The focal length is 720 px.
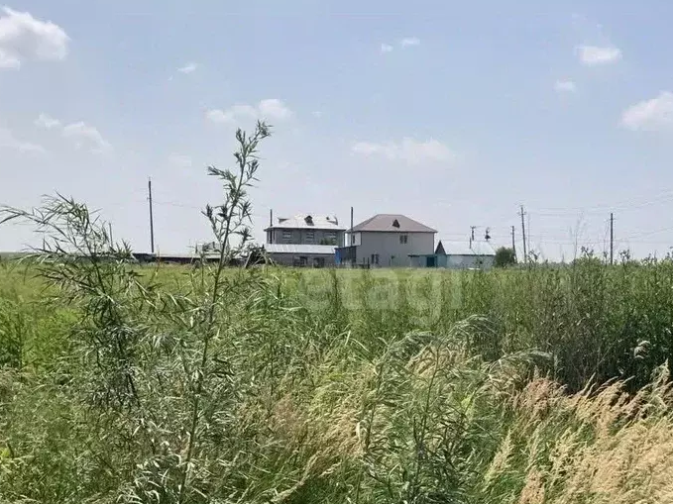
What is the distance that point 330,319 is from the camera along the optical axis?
8389 mm

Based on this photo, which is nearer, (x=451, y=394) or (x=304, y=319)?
(x=451, y=394)

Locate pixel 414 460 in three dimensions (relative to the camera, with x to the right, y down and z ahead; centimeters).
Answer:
(27, 71, 242)

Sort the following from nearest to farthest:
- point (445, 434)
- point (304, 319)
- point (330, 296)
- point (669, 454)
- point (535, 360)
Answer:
point (445, 434) < point (669, 454) < point (304, 319) < point (535, 360) < point (330, 296)

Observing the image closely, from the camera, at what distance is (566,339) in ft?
22.5

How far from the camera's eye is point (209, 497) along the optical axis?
8.19 ft

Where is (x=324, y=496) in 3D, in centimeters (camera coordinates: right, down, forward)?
(-5, 110, 319)

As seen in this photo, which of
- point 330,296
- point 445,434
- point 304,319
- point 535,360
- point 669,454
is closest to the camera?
point 445,434

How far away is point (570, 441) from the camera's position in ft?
11.5

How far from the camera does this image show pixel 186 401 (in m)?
2.57

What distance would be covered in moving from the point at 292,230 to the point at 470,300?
175 ft

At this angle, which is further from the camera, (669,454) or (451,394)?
(669,454)

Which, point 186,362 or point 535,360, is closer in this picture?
point 186,362

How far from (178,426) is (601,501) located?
1.79m

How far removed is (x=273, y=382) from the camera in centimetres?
350

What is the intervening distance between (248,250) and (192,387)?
1.82 feet

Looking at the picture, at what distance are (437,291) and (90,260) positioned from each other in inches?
281

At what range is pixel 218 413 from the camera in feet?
8.43

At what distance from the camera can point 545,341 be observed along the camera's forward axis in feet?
22.6

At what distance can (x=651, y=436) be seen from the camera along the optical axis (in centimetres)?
355

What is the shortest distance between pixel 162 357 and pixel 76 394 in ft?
1.91

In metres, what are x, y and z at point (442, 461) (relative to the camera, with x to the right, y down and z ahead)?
(0.36, 0.72, 2.43)

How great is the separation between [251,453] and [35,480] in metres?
1.24
